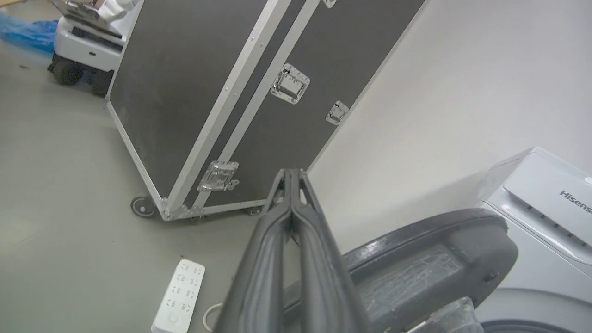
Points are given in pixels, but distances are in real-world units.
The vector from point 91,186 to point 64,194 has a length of 0.09 meters.
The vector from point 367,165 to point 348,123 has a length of 0.25 meters.
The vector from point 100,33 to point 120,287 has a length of 1.29 meters.
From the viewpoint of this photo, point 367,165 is 1.08 meters away.
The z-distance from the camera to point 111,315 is 0.56 meters.
